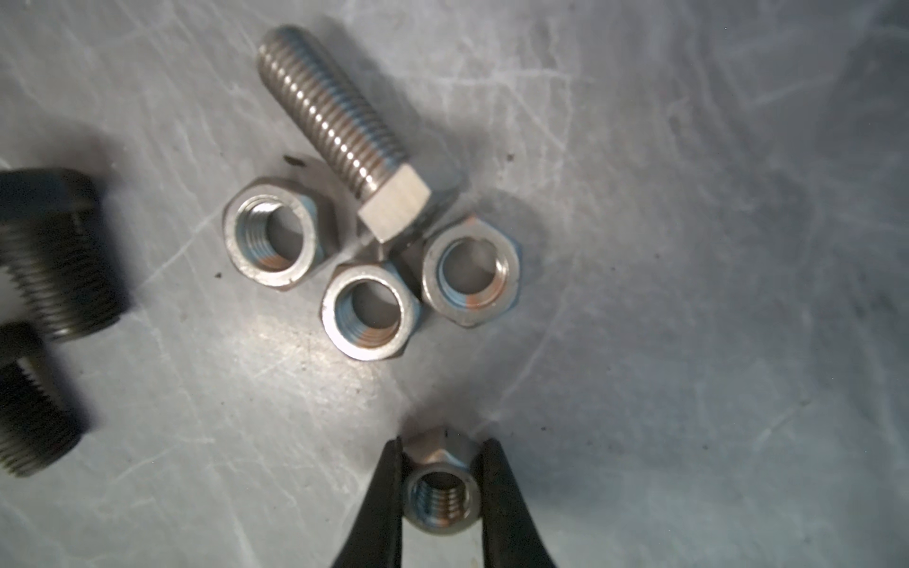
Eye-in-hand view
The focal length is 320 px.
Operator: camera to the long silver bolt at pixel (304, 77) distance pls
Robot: 6.9 cm.
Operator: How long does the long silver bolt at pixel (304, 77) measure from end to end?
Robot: 5.1 cm.
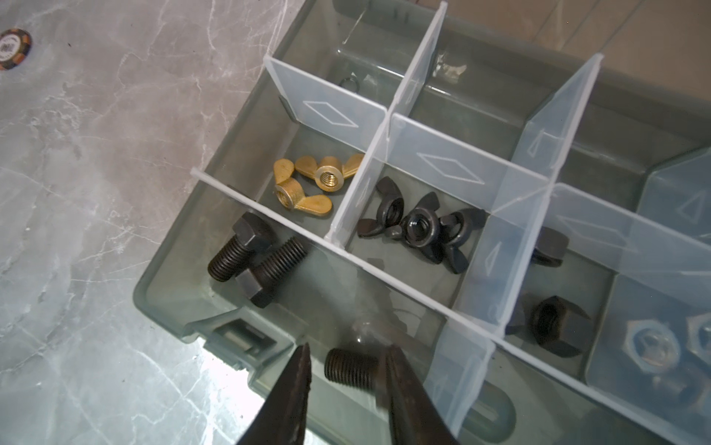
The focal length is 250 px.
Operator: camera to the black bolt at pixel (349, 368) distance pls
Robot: 13.2 cm.
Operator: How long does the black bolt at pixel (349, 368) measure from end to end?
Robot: 2.8 cm.
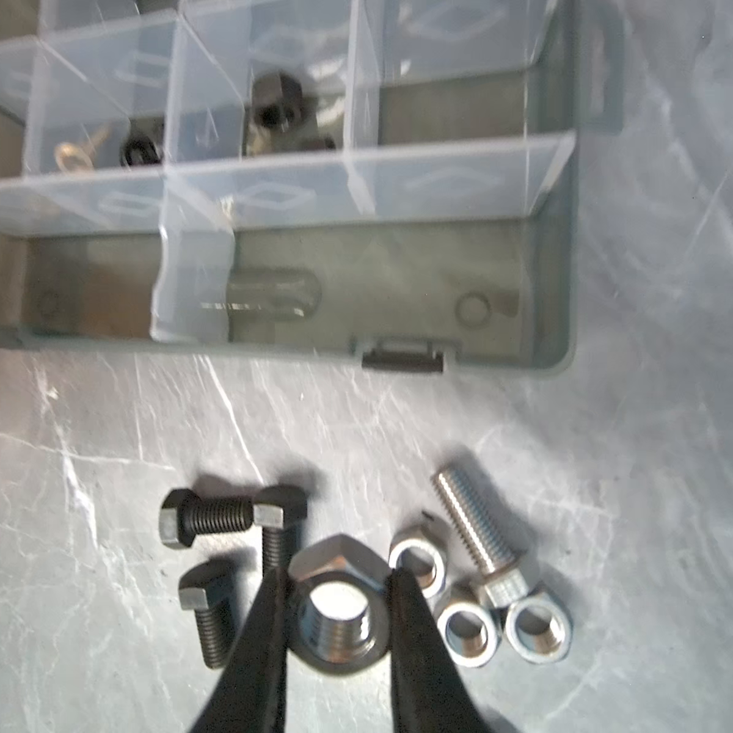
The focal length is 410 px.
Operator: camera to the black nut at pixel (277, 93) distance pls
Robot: 18.9 cm.
